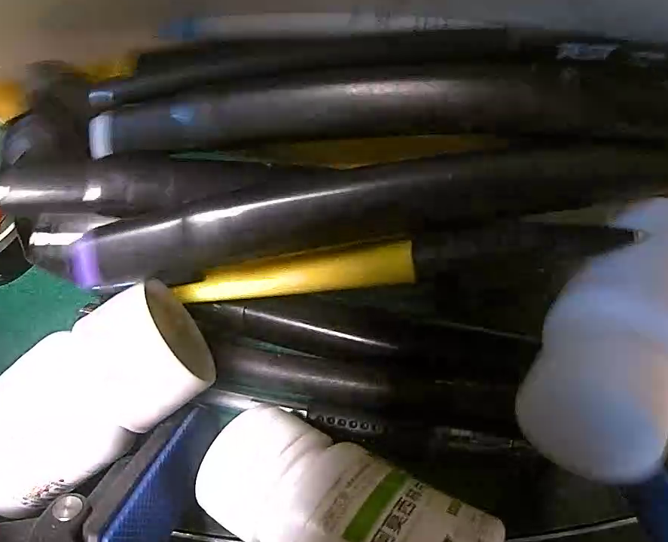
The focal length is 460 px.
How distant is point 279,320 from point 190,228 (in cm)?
2.8

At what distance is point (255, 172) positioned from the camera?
9.7cm

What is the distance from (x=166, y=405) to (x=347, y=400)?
0.038 meters

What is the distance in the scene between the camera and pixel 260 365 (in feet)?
0.324

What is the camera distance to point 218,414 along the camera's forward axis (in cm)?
10.3

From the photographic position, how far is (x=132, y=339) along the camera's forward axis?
3.32 inches

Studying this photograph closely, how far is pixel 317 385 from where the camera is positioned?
97 mm

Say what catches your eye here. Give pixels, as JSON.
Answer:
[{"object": "labelled bottle", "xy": [351, 525]}]

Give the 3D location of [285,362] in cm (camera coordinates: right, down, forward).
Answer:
(-1.1, 2.0, 9.9)

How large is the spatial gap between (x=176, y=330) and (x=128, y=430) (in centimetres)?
2.7

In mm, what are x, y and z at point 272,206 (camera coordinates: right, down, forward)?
(-11, -12, 83)

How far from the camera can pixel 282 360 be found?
0.100m

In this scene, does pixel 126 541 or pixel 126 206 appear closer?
pixel 126 541

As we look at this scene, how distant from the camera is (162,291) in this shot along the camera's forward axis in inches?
3.54

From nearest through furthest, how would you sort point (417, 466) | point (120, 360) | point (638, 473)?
point (638, 473) < point (120, 360) < point (417, 466)

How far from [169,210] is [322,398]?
5.1cm

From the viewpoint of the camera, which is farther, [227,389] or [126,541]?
[227,389]

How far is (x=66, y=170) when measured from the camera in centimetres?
9.6
